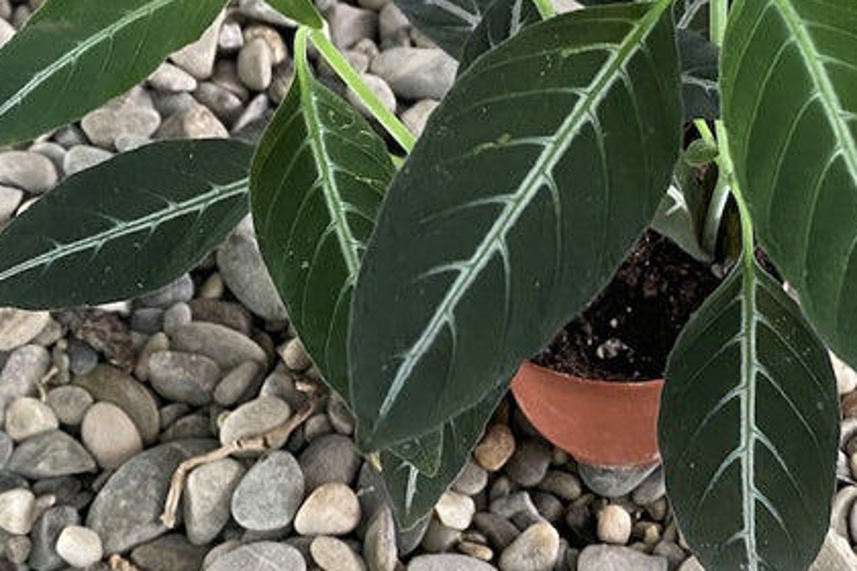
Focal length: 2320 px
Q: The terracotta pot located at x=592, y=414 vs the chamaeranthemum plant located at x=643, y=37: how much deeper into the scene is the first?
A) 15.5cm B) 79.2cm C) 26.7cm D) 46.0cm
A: A) 15.5cm
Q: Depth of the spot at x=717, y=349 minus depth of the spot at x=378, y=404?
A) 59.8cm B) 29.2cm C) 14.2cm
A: C) 14.2cm
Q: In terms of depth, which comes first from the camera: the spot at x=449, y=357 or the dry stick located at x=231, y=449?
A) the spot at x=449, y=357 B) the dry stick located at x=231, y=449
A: A) the spot at x=449, y=357
